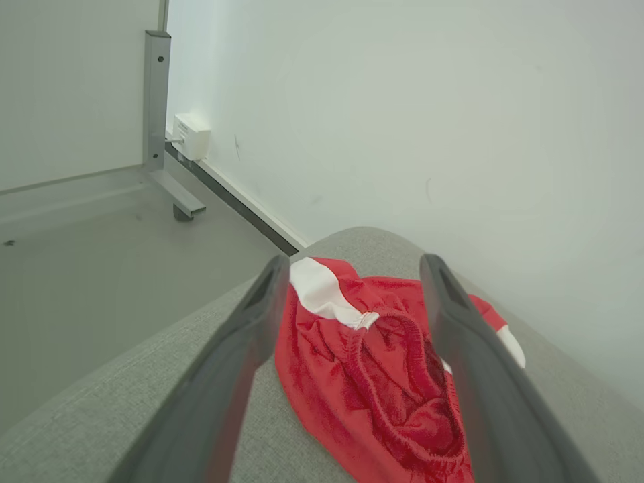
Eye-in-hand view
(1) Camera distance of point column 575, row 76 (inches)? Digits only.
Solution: 16.3
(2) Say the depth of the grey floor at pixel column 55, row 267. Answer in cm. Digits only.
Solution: 65.0
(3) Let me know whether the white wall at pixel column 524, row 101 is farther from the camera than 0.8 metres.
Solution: no
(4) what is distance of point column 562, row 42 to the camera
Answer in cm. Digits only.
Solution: 41.2
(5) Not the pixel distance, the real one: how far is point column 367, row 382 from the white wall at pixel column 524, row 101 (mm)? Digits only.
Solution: 467
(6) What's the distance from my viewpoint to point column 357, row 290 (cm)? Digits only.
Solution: 29.3
